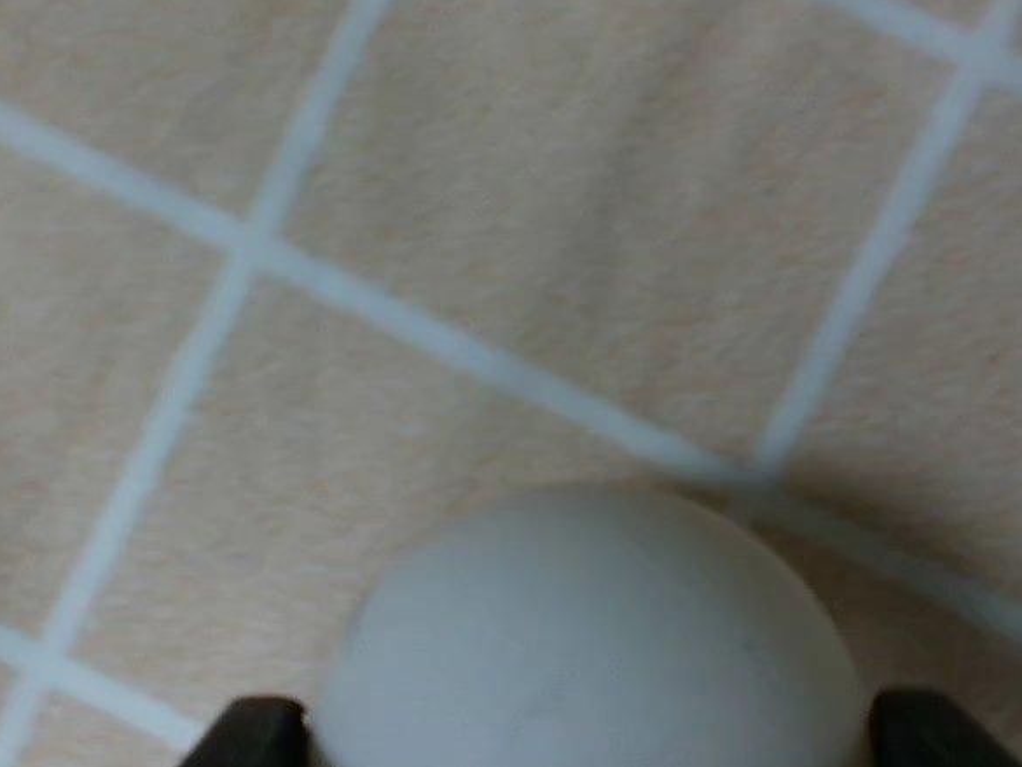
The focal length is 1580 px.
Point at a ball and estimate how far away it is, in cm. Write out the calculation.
Location: (593, 708)
Edges: (315, 744), (863, 744)
Apparent span = 863 − 315 = 548 px
True span ≈ 3.6 cm
Depth = focal length × true span / apparent span = 1580 × 3.6 / 548 = 10.4 cm
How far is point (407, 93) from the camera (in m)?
0.131
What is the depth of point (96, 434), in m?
0.134
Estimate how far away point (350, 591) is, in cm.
13.3
